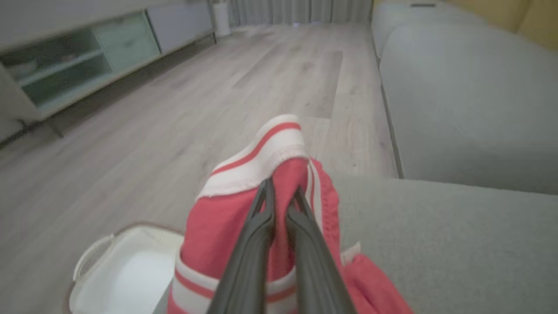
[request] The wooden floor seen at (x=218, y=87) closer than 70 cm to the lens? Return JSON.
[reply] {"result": false}
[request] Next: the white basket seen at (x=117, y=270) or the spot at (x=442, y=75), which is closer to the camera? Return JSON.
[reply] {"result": "white basket seen at (x=117, y=270)"}
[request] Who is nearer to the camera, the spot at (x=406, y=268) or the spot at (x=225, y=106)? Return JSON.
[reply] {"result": "spot at (x=406, y=268)"}
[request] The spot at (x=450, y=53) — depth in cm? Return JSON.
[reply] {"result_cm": 68.4}
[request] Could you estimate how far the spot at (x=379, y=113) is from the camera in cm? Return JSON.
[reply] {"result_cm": 112.6}
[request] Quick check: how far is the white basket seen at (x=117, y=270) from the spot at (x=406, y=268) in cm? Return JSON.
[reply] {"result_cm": 61.7}
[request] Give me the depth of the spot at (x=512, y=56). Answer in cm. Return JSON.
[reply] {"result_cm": 61.8}
